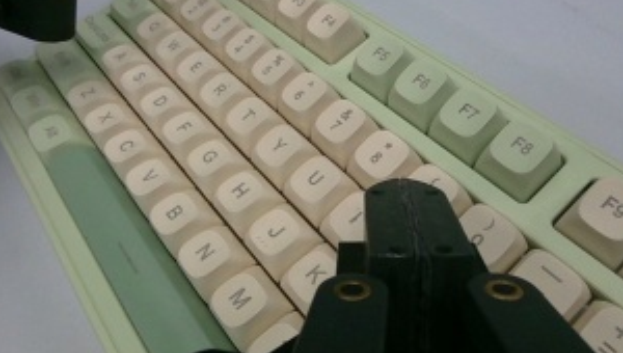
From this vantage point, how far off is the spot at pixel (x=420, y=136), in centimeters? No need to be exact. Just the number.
14

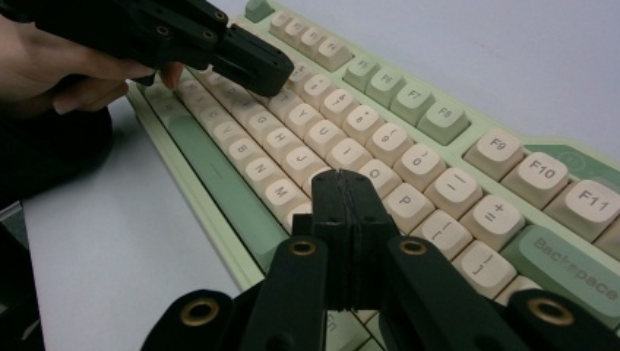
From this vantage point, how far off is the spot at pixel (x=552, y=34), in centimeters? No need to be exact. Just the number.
23

